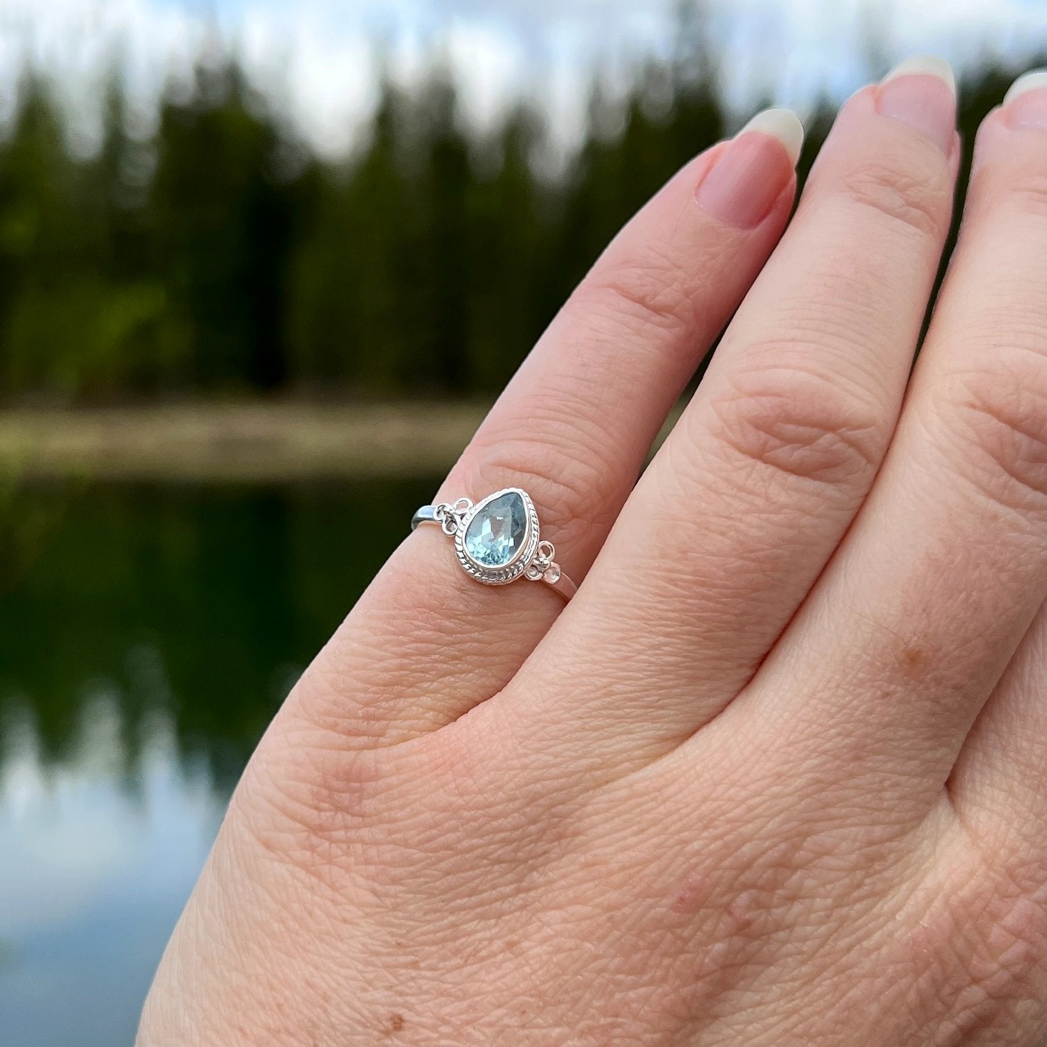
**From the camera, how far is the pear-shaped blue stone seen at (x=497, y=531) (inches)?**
6.8 in from the camera.

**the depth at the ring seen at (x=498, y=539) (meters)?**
0.172 m or so.

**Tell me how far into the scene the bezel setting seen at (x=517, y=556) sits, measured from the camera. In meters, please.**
0.171 m.

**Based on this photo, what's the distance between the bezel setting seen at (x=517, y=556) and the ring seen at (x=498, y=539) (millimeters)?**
Straight line: 3 mm.

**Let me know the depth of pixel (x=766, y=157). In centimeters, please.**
It's 17.9 cm away.

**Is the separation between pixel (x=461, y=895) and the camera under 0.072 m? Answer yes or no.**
No.

